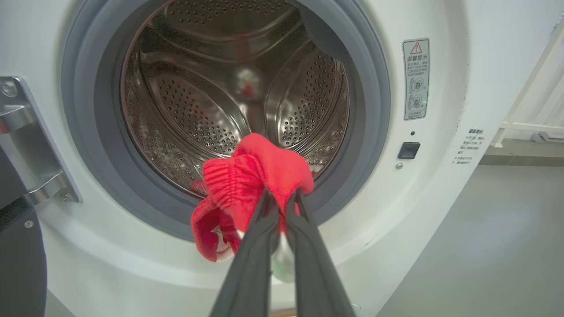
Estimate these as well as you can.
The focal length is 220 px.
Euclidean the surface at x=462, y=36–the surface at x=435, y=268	66.9cm
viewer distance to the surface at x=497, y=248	66.4cm
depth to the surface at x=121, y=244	27.1cm
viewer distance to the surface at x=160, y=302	32.4cm
